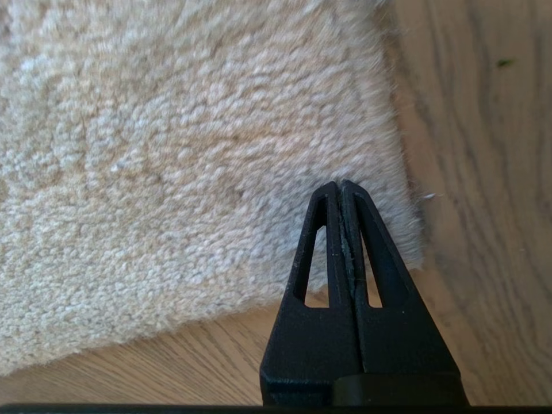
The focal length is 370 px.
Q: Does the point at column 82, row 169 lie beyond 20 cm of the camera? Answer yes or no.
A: No.
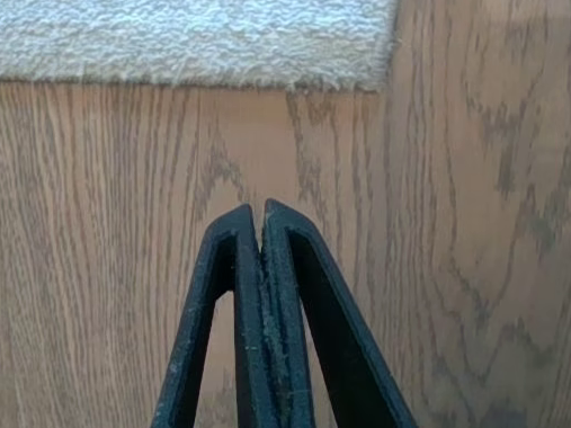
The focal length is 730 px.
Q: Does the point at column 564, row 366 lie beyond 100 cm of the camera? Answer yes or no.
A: No.
